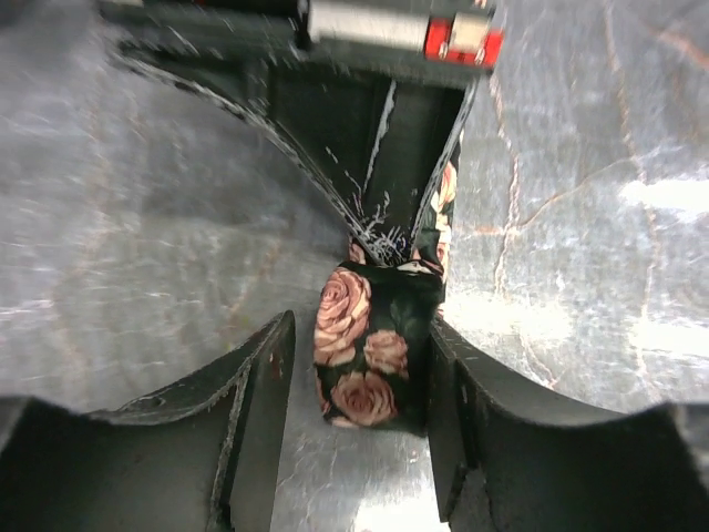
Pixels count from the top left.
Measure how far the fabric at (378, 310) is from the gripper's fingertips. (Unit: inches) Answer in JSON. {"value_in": 0.5}
